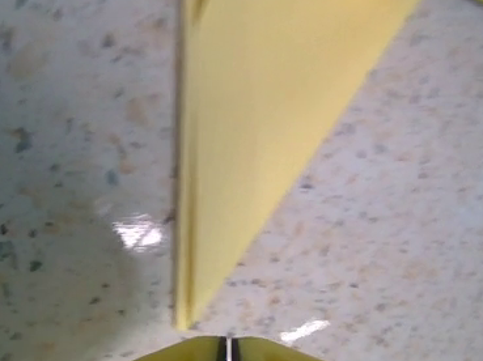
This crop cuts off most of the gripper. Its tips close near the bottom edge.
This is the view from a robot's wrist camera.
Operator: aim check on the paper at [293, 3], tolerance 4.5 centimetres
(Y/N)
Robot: N
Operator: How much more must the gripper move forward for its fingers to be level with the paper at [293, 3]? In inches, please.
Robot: About 1.6 inches, forward only.
